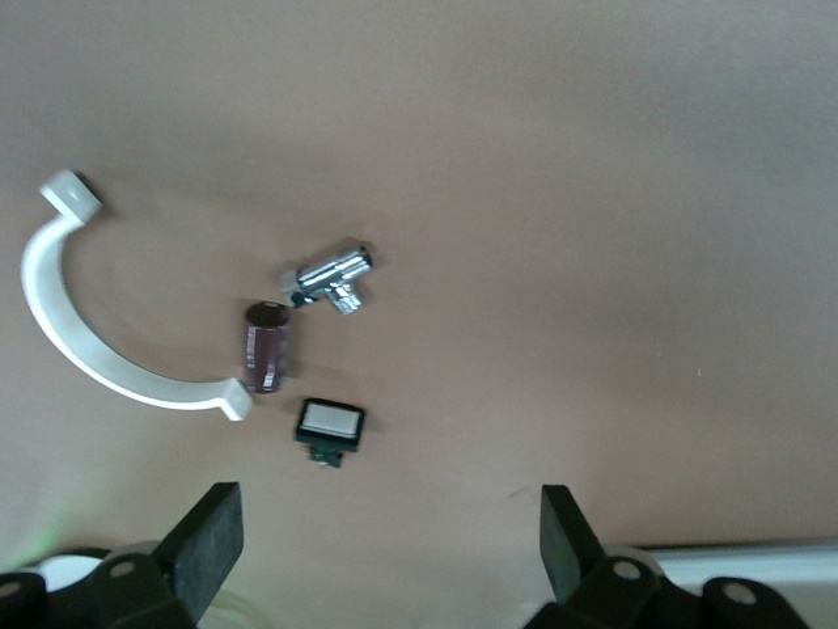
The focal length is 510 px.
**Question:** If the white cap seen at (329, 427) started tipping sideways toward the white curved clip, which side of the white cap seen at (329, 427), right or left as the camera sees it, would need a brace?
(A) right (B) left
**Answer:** B

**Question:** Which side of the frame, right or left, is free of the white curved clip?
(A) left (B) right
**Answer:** B

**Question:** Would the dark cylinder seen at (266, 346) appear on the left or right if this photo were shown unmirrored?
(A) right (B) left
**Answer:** B

